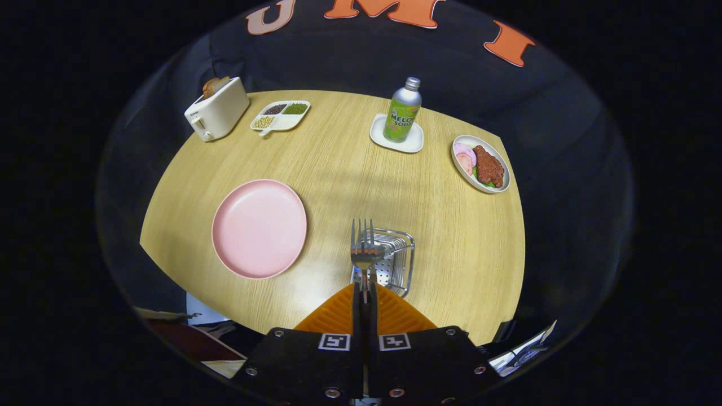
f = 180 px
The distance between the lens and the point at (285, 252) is 0.289 m.
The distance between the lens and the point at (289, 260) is 0.275 m.
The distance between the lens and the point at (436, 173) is 0.397 m.
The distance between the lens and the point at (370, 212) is 0.346 m.
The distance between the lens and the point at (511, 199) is 0.393 m.
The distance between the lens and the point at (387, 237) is 0.318 m.
